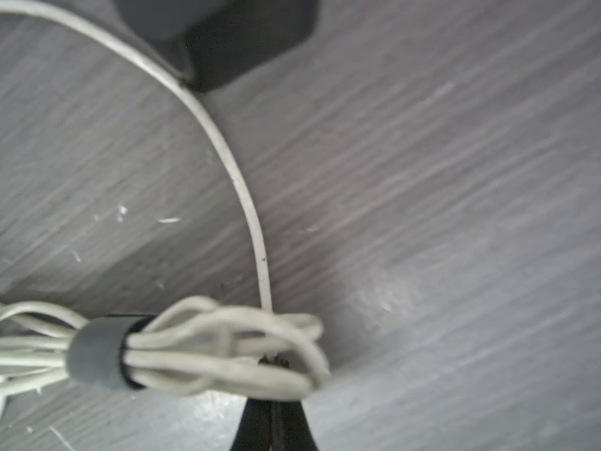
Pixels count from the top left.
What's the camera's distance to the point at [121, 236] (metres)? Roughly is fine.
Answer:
0.09 metres
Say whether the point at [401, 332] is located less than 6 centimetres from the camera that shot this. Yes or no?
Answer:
no
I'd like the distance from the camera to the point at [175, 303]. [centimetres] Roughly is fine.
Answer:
9 centimetres
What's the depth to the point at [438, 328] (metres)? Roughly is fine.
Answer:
0.09 metres
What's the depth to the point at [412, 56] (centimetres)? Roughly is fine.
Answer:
8 centimetres
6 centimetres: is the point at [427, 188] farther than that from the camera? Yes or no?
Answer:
yes
